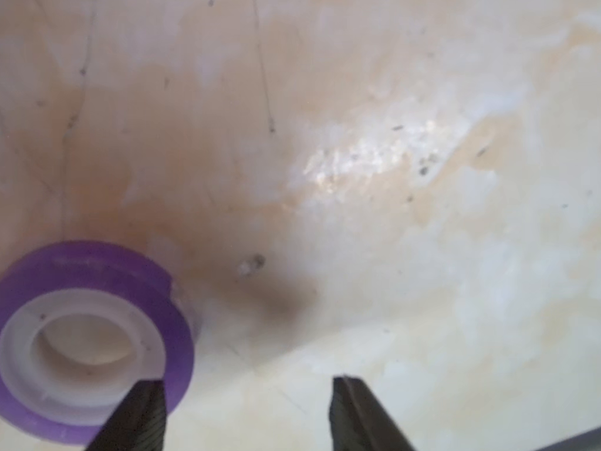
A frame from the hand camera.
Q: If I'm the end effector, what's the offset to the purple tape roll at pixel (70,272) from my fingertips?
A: left: 1.6 inches, up: 1.1 inches, forward: 0.4 inches
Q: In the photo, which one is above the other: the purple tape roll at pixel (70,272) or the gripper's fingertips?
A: the purple tape roll at pixel (70,272)
